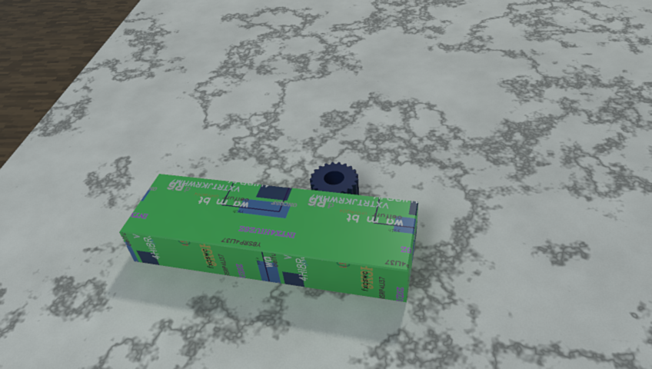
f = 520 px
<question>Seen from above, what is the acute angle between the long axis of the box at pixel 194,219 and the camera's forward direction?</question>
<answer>approx. 73 deg</answer>
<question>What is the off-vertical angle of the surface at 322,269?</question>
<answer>approx. 0 deg</answer>
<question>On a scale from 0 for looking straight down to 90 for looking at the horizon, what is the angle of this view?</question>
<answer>approx. 47 deg</answer>
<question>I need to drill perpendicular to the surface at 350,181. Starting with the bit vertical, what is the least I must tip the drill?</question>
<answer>approx. 1 deg</answer>
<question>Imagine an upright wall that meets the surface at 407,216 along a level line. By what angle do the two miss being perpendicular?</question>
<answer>approx. 0 deg</answer>
